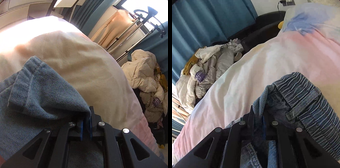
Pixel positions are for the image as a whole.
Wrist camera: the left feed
Is point <149, 104> located more distant from the camera compared to point <107, 56>? Yes or no?
yes
Estimate the true distance between point <149, 104> and point <65, 39>. Give it in centimetres. Number only.
91.3
Tell me the distance between point <105, 42> and point <65, 38>. Give it in centimetres. Number only.
84.1
Work out how far point <65, 39> is from the camera's viewpoint. Give it in centimetres. Number only.
18.4
From the camera, how far is point <65, 38>? Give it in centimetres. Number only.
18.5
